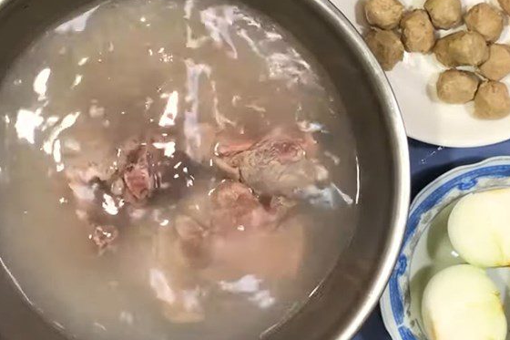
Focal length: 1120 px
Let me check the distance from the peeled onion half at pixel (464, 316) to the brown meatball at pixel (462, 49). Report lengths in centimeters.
18.9
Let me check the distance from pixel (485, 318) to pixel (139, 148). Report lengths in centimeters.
26.9
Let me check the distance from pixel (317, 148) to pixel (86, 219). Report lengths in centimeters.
16.8
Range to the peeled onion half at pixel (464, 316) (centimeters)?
77.5
